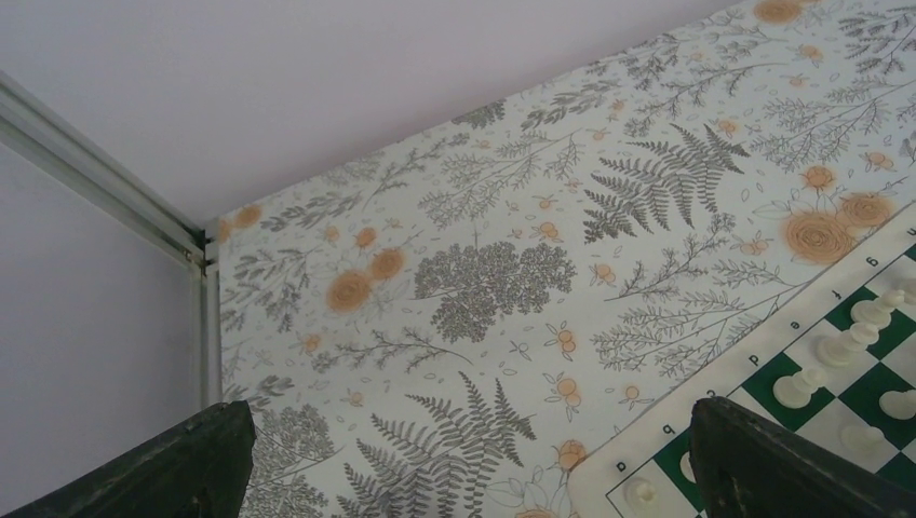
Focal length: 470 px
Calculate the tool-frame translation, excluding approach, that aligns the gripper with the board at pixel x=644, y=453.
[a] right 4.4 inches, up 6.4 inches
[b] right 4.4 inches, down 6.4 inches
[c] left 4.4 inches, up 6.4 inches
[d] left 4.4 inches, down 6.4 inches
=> b
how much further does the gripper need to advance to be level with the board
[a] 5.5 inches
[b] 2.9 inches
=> a
